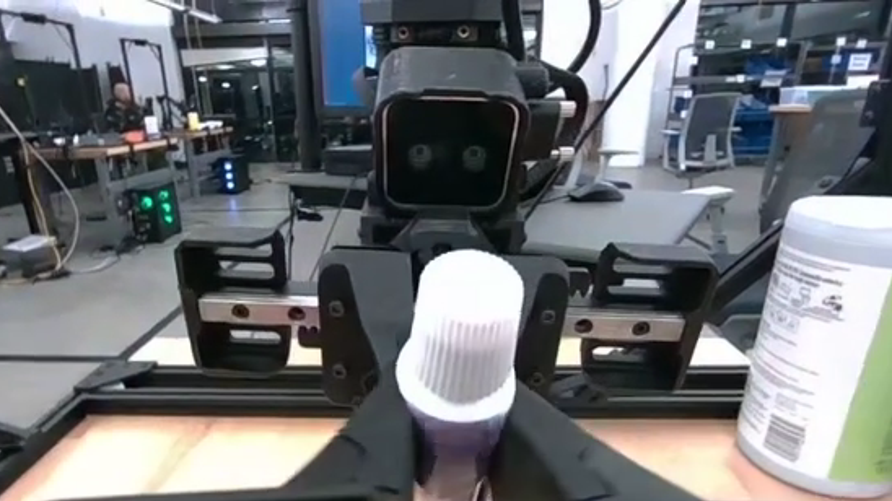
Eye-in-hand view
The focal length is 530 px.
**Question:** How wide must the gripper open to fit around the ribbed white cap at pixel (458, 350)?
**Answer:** It measures about 0.016 meters.

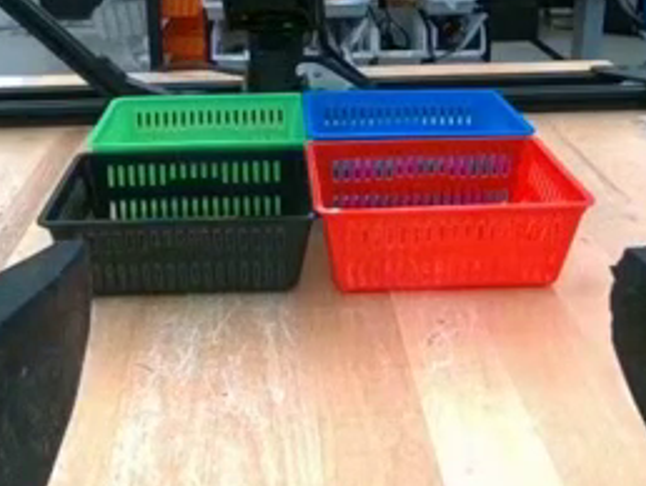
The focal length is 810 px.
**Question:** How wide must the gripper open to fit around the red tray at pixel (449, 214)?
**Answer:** It measures about 0.140 meters.

